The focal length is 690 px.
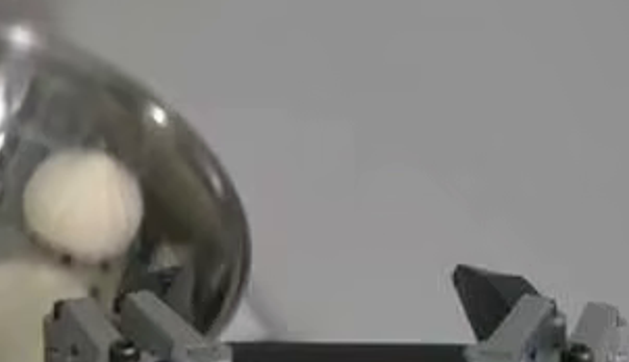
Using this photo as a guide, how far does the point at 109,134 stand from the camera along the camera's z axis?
1.535 ft

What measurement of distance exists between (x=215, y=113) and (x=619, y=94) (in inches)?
17.33

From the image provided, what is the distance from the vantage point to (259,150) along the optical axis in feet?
2.417

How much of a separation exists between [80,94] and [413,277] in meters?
0.323

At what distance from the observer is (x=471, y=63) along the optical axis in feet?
1.870

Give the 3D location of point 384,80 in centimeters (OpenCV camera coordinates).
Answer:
(6.3, -9.3, 62.9)

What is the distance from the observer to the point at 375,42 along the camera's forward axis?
0.632m

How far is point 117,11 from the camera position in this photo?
0.916 metres

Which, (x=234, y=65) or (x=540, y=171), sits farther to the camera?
(x=234, y=65)

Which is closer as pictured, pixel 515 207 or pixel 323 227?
pixel 515 207

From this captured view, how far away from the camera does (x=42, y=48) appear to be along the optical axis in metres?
0.463

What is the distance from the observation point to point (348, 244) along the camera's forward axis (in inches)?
26.02

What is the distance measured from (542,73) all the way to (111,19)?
0.616 meters

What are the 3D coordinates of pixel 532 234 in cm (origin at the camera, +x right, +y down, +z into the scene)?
(16.8, 4.0, 54.3)

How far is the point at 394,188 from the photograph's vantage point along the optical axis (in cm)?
62.4

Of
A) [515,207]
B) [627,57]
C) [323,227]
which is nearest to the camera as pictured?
[627,57]

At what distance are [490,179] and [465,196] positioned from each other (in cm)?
2.7

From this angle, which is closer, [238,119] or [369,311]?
[369,311]

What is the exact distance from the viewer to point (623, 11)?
49.0cm

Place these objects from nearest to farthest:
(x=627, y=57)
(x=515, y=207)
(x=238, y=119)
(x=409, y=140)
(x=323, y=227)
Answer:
(x=627, y=57)
(x=515, y=207)
(x=409, y=140)
(x=323, y=227)
(x=238, y=119)

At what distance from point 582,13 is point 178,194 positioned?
324 mm

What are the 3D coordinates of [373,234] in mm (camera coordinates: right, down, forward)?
(54, 47, 642)

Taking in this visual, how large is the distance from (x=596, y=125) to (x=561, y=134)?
26mm
